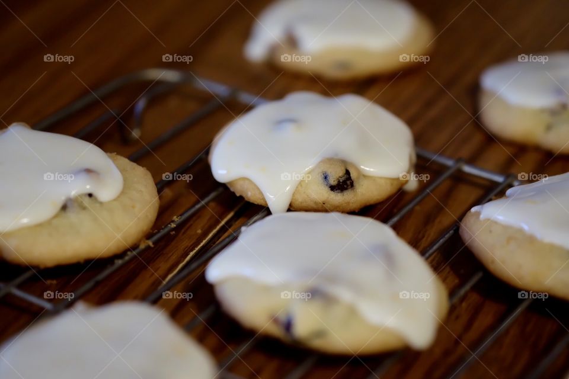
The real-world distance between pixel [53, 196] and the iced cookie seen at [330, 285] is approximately 0.080 meters.
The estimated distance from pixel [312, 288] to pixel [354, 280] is 0.011 meters.
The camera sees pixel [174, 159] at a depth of 0.303 meters.
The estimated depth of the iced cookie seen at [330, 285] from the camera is 0.228 meters.
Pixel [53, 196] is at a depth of 0.252 meters.
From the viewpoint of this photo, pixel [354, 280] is 0.230 meters away.
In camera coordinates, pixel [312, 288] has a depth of 0.229 meters.
